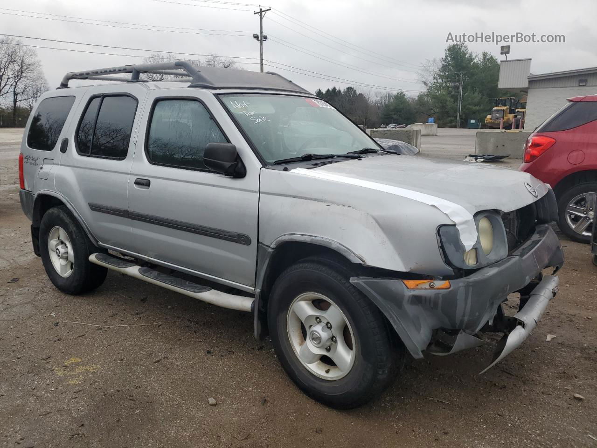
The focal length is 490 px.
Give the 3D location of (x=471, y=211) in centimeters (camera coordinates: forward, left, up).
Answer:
(251, -89, 6)

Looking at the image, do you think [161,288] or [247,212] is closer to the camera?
[247,212]

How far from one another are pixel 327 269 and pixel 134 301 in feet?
8.67

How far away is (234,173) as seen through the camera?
312cm

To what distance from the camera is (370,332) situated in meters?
2.55

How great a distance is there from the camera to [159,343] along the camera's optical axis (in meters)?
3.77

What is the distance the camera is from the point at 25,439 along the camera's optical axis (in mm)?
2674

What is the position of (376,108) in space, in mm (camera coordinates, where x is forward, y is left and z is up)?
(68375, -10926, 16308)

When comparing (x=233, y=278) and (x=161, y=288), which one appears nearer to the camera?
(x=233, y=278)

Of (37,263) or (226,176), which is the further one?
(37,263)

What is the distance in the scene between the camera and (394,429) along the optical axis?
2699 millimetres

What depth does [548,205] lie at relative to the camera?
11.0ft

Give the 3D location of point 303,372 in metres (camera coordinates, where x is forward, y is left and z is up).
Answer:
(2.95, -0.03, -0.90)

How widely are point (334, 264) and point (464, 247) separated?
0.70 metres

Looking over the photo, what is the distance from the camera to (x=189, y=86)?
12.0ft

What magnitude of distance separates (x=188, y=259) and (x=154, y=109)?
124cm

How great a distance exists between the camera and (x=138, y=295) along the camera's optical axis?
15.8 ft

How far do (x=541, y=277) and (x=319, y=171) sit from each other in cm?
175

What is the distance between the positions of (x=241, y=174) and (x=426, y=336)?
59.2 inches

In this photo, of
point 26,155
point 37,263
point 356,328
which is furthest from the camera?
point 37,263

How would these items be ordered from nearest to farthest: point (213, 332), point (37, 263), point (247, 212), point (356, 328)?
point (356, 328)
point (247, 212)
point (213, 332)
point (37, 263)

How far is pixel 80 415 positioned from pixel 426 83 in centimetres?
7969

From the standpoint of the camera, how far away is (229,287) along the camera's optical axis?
3568mm
